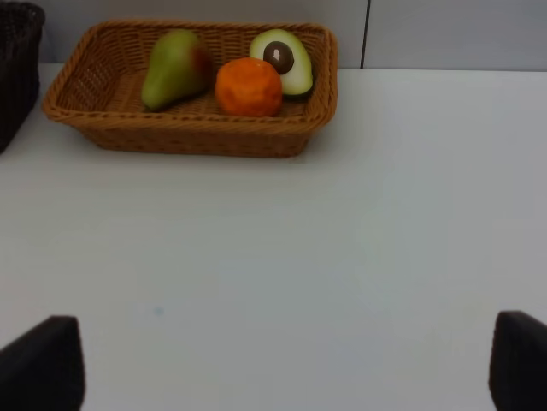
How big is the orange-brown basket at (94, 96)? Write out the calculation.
True size ≈ 29.6 cm
Edges: (52, 85), (337, 91)
Apparent size = √((337 − 52)² + (91 − 85)²) = 285 px
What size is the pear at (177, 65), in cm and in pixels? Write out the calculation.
True size ≈ 7.5 cm
Edges: (146, 79), (207, 52)
Apparent size = √((207 − 146)² + (79 − 52)²) = 67 px
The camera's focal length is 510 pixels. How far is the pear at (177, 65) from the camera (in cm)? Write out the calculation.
Depth = focal length × true size ÷ apparent size = 510 × 7.5 ÷ 67 = 57.1 cm
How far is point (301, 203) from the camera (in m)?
0.516
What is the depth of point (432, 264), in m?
0.460
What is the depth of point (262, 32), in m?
0.616
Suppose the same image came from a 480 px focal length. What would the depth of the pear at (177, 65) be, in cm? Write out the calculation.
Depth = focal length × true size ÷ apparent size = 480 × 7.5 ÷ 67 = 53.7 cm
